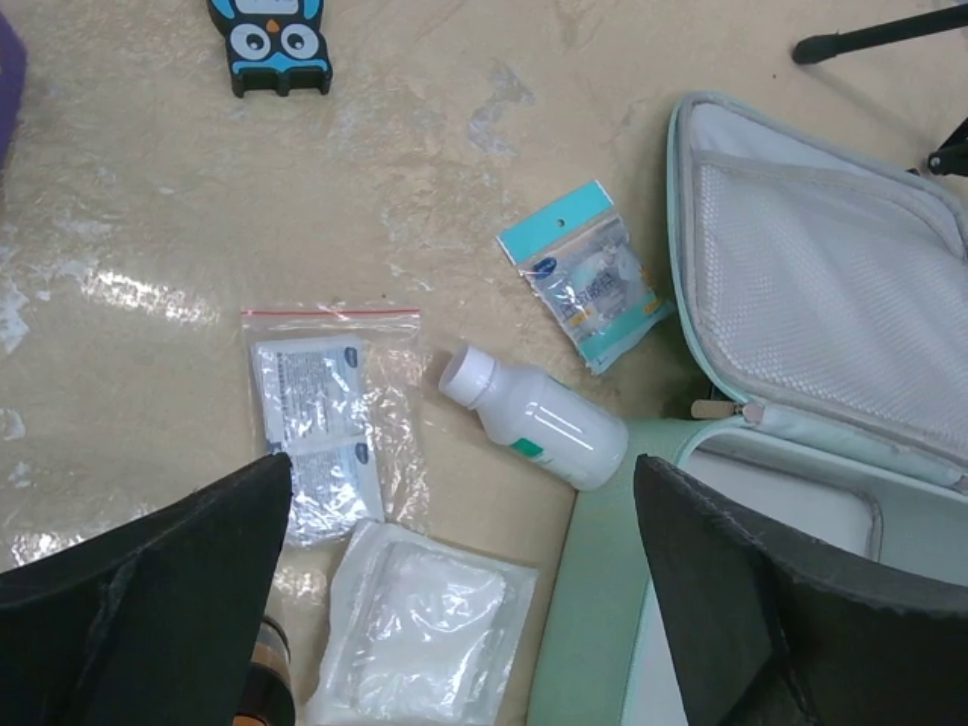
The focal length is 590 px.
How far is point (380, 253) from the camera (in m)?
0.313
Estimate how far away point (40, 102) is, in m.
0.262
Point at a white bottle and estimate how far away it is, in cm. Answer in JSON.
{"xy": [533, 416], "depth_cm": 29.3}
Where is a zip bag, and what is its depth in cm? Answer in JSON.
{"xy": [325, 431], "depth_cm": 28.8}
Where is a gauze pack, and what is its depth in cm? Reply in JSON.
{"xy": [424, 620], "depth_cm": 29.5}
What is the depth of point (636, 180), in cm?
37.4
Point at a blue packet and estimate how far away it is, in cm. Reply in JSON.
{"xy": [587, 294], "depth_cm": 34.2}
